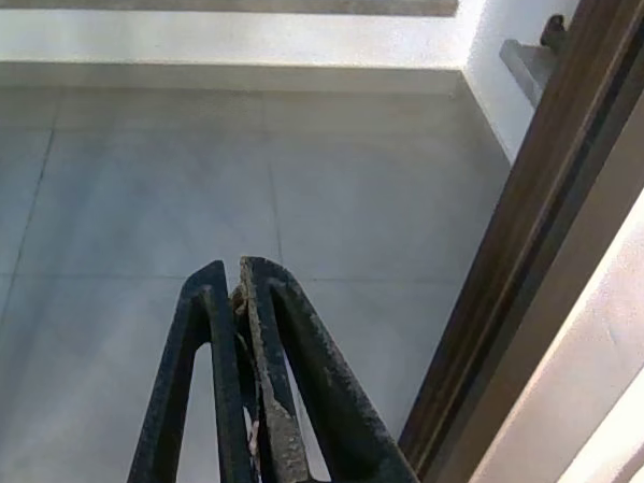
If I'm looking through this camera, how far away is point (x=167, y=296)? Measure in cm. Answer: 138.0 centimetres
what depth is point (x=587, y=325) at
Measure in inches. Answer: 21.9 inches
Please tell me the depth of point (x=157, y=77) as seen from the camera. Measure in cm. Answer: 192.5 centimetres
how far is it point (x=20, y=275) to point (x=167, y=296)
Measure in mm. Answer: 312 millimetres
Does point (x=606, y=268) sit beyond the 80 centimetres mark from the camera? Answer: no
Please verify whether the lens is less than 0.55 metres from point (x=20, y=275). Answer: no
